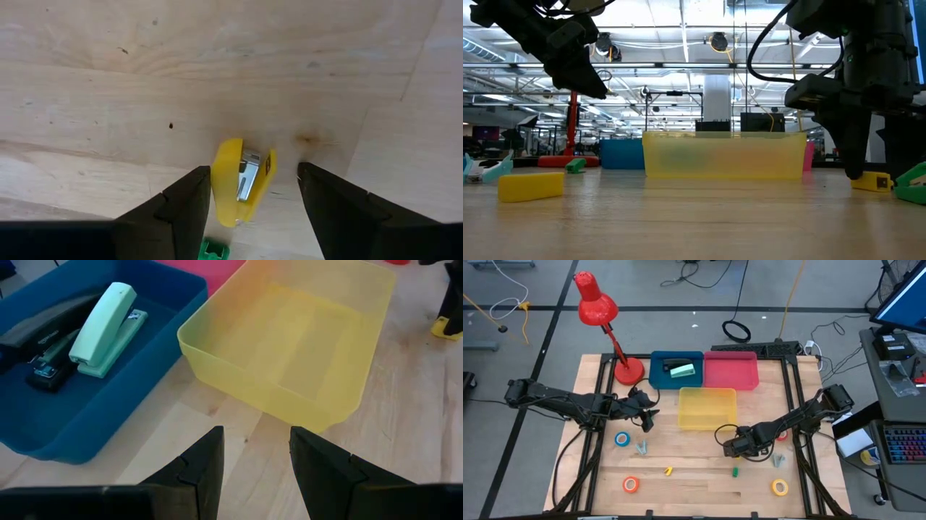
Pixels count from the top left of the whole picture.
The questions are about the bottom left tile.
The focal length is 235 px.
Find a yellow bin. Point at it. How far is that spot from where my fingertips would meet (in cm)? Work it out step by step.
Where the fingertips would meet: at (255, 433), depth ≈ 11.0 cm
Yellow bin: at (289, 355), depth ≈ 31.0 cm
Forward = object depth − fingertip depth = 31.0 − 11.0 = 20.0 cm
Right of the fingertips ≈ 6.5 cm
Down from the fingertips ≈ -6.9 cm
Straight-line distance = √(forward² + right² + down²) = √(20.0² + 6.5² + (-6.9)²) = 22.1 cm
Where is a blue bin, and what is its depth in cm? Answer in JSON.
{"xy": [95, 414], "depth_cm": 20.2}
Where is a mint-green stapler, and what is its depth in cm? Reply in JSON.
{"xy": [105, 329], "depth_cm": 26.6}
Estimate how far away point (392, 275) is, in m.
0.300
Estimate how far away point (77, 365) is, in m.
0.285
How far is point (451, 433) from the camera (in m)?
0.256
